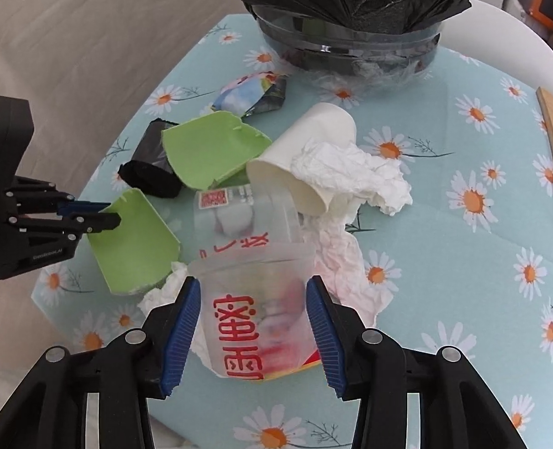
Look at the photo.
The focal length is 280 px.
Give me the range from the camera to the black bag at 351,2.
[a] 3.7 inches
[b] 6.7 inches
[b]
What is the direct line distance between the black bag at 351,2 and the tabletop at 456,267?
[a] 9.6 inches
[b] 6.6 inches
[a]
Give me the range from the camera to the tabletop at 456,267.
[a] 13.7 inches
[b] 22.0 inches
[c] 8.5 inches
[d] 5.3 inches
[c]
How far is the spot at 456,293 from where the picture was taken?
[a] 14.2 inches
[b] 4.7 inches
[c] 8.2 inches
[c]
